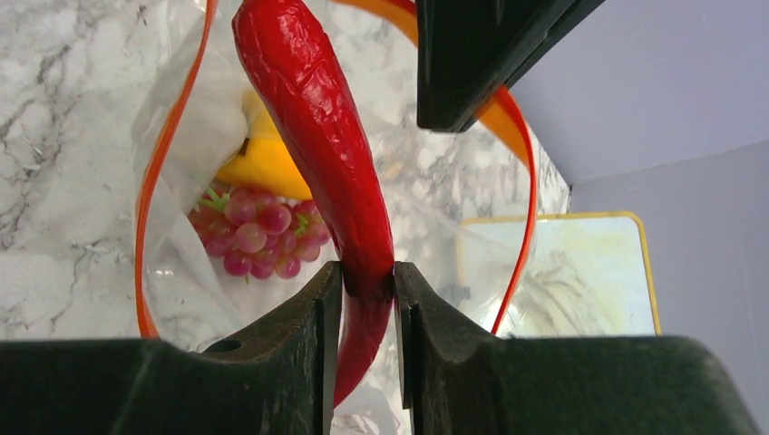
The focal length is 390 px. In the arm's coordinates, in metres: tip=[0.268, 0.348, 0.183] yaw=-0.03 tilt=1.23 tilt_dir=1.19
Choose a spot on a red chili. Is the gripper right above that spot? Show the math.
Red chili: at (289, 62)
Spot straight below the gripper: (199, 285)
Offset right in the image: about -0.053 m (measured parallel to the ground, though from here the point appears right of the landing spot)
Offset up in the image: about 0.050 m
Image right, in the arm's axes = (cos(yaw), sin(yaw)) = (cos(-0.03), sin(-0.03)) = (1.000, -0.030)
Image up, in the arm's axes = (-sin(yaw), cos(yaw)) = (0.030, 1.000)
Move = offset right * image right + offset up * image up = -0.053 * (1.000, -0.030) + 0.050 * (0.030, 1.000) = (-0.051, 0.052) m
Target = tip + move = (0.268, 0.348) + (-0.051, 0.052) = (0.217, 0.400) m
Distance to move = sqrt((-0.051)^2 + 0.052^2) = 0.073 m
Lined up (within 0.02 m)? 0.073 >= 0.02, so no
